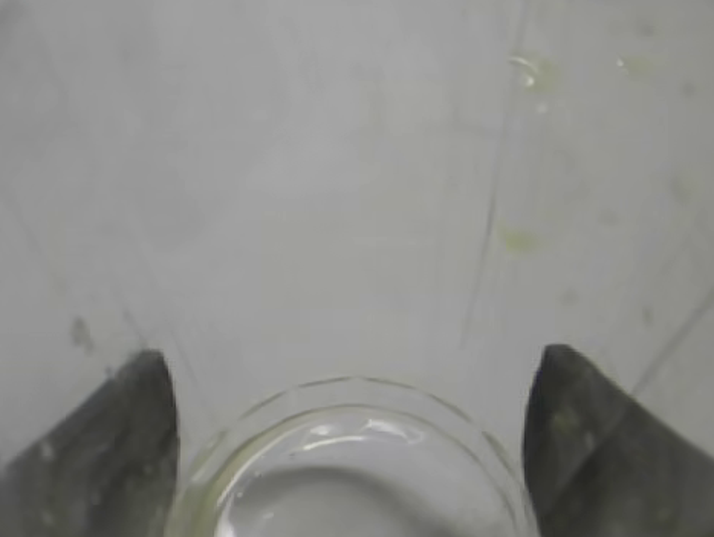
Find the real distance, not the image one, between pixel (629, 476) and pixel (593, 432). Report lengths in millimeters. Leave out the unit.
10
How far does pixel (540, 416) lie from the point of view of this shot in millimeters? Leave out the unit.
117
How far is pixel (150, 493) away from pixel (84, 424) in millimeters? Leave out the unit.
15
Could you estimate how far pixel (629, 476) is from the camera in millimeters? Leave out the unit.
89
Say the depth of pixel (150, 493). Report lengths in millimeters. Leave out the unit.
104
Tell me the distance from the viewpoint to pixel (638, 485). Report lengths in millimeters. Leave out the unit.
87
